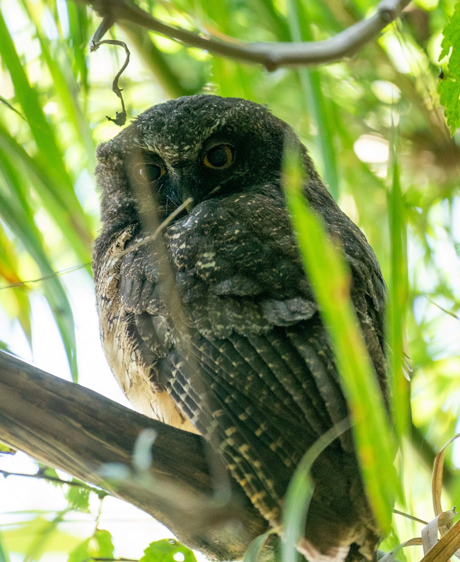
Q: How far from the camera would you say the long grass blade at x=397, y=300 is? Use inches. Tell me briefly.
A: The depth is 14.7 inches.
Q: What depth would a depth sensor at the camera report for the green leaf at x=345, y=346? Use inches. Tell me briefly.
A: Depth: 12.9 inches.
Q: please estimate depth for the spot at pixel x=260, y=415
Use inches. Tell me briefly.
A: Close to 21.3 inches.
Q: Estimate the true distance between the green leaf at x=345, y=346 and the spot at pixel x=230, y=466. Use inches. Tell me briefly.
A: 9.1 inches or so.
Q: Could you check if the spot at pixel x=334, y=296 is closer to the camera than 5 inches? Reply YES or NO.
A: NO
